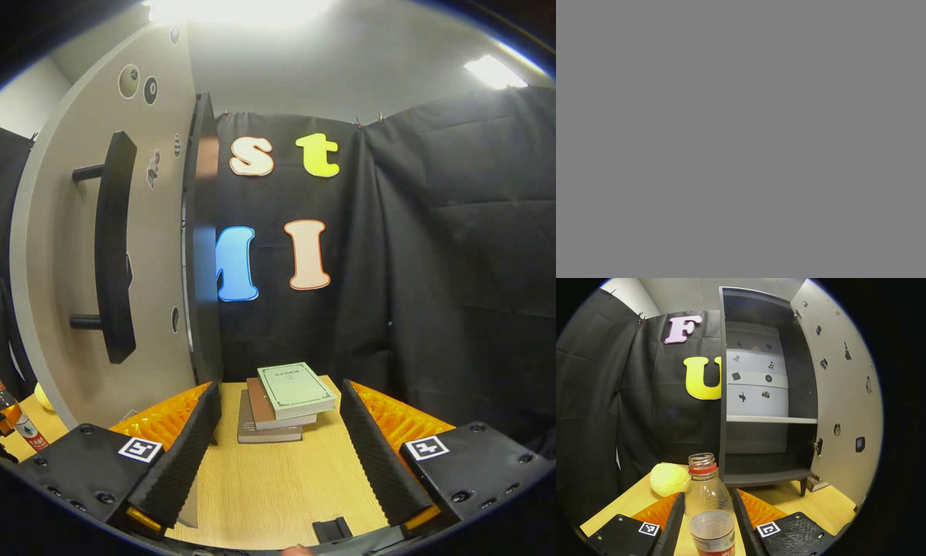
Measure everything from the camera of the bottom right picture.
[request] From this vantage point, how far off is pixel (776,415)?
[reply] 74.5 centimetres
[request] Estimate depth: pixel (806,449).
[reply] 56.6 centimetres
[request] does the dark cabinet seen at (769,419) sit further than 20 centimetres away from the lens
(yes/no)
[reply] yes
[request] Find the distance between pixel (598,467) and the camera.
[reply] 60.1 centimetres
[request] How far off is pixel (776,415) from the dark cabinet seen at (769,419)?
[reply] 33.2 centimetres
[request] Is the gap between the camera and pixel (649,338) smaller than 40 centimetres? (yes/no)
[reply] no
